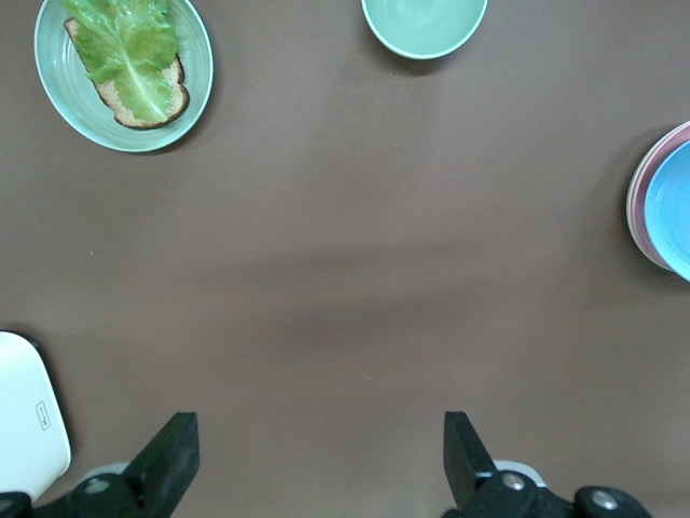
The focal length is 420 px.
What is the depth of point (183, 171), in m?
0.523
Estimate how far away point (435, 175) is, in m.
0.527
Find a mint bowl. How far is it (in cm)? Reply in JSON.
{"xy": [423, 21], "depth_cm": 47.5}
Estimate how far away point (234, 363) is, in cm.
58.3
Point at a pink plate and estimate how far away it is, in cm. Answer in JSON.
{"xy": [642, 205], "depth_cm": 51.6}
